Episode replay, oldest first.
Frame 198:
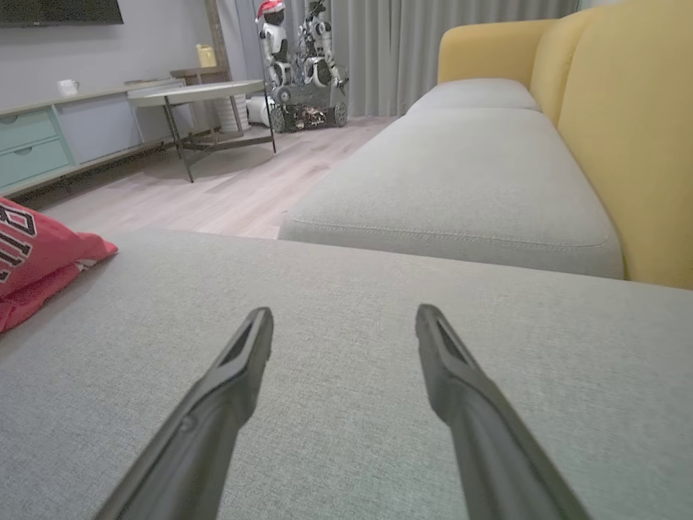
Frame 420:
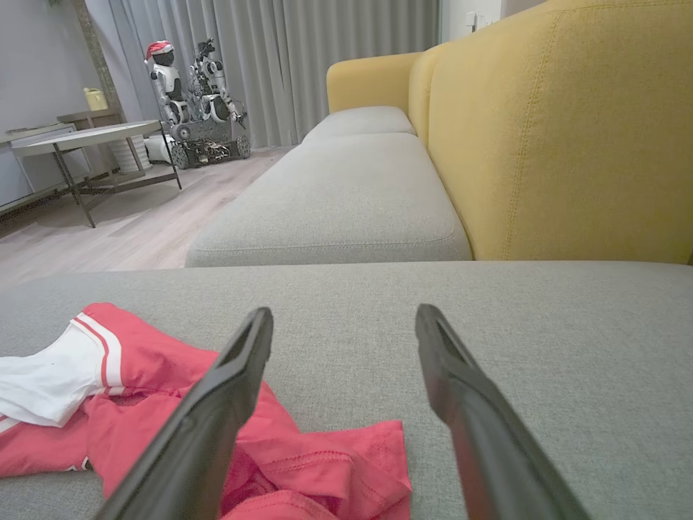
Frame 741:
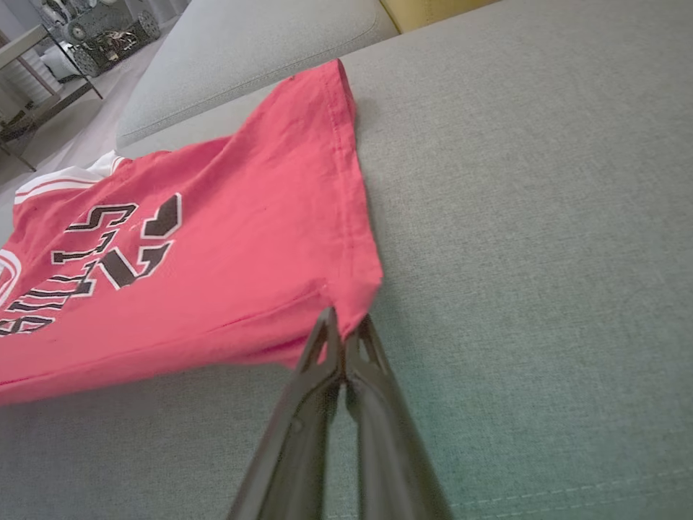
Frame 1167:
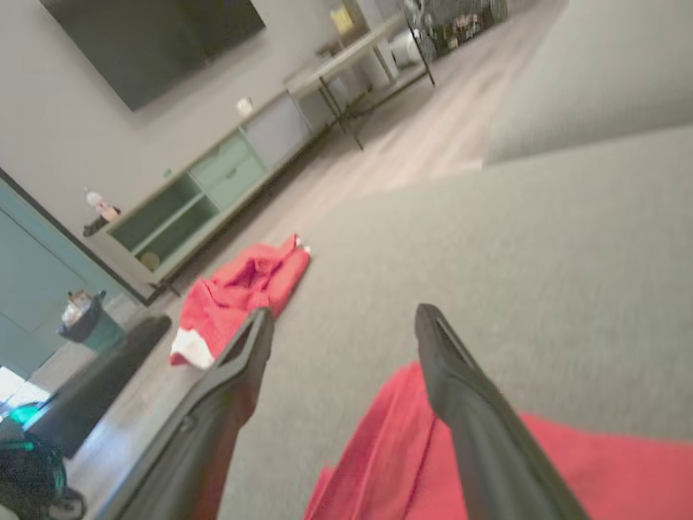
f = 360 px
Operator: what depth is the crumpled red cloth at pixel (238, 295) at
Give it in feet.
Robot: 1.3ft
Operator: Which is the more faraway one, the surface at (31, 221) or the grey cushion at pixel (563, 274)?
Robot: the surface at (31, 221)
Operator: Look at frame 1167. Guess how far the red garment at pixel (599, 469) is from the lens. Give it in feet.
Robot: 0.4ft
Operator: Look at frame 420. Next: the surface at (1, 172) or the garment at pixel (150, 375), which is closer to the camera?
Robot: the garment at pixel (150, 375)
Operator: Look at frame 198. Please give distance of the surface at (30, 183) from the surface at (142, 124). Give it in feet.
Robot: 2.7ft
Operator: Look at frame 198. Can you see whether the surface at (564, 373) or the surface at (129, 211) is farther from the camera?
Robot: the surface at (129, 211)
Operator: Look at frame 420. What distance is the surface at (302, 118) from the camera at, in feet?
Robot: 12.2ft
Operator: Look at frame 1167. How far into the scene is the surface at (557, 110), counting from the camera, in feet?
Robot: 1.6ft
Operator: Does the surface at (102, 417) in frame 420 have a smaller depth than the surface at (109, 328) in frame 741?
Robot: no
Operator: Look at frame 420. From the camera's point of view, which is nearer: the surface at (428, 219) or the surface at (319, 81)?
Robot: the surface at (428, 219)
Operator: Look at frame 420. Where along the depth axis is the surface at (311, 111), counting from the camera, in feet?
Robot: 12.1ft
